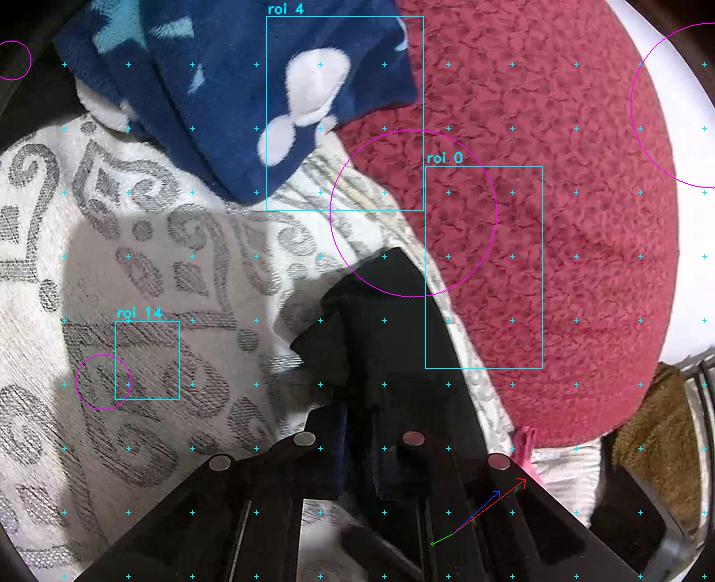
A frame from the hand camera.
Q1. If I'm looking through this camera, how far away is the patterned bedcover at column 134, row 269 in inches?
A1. 2.9

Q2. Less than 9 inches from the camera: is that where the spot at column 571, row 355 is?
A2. no

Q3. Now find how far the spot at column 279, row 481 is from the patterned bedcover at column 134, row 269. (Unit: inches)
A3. 3.4

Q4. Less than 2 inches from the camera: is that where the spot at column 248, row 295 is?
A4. no

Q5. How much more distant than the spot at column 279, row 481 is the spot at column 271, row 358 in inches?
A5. 2.1

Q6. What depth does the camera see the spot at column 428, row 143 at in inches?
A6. 8.0

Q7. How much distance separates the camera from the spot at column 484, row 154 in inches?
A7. 7.8

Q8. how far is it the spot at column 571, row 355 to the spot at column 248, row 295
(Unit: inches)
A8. 17.0

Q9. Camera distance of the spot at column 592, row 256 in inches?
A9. 9.0

